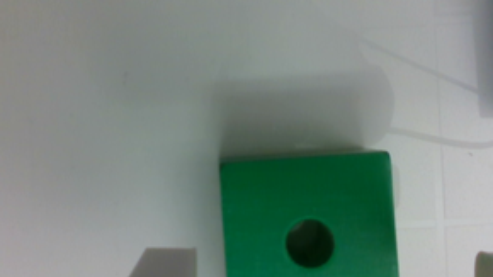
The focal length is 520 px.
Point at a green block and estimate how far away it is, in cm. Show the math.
Location: (308, 221)
Edges: (226, 248), (394, 237)
Apparent size = √((394 − 226)² + (248 − 237)²) = 168 px
Physical size ≈ 5.8 cm
Distance from the camera = focal length × physical size ÷ apparent size = 520 × 5.8 ÷ 168 = 18.0 cm
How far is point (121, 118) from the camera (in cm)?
21.0
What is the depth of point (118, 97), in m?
0.210
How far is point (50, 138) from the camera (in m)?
0.210
